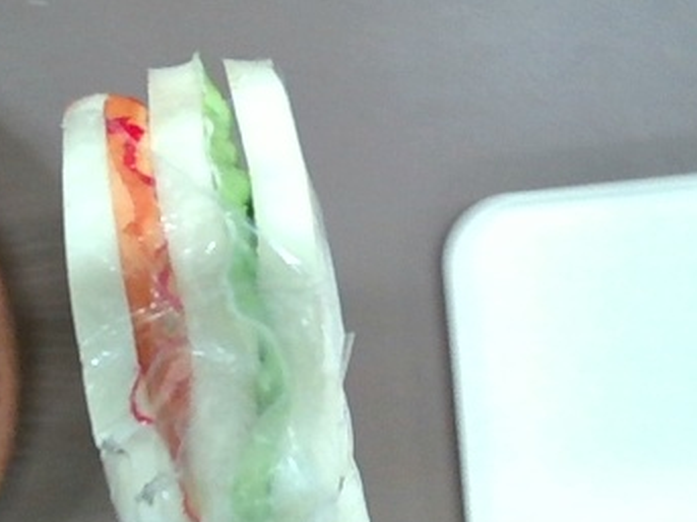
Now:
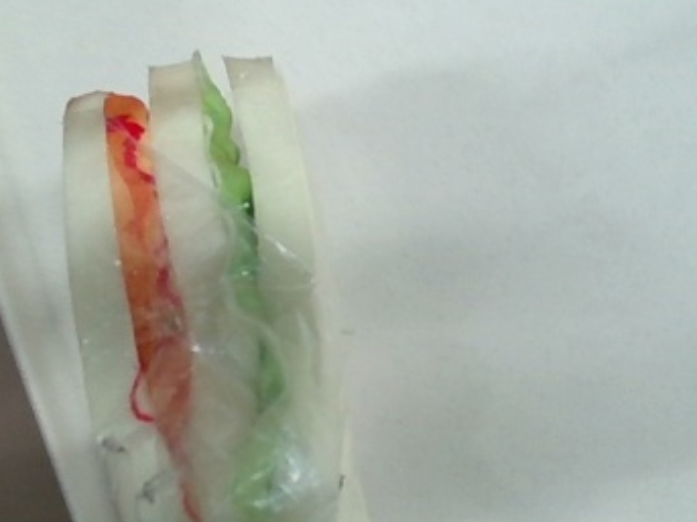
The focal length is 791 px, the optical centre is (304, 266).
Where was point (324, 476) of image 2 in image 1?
moved
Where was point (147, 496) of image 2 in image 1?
moved
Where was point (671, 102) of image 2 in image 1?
out of view
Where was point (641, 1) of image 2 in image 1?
out of view
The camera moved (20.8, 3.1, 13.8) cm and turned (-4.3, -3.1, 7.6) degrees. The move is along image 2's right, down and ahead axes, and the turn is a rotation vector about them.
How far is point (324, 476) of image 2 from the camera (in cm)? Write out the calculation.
Match in image 1: it moved, so can't triangulate
Depth by eye ≈ 12.1 cm
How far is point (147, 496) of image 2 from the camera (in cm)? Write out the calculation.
Match in image 1: it moved, so can't triangulate
Depth by eye ≈ 11.6 cm
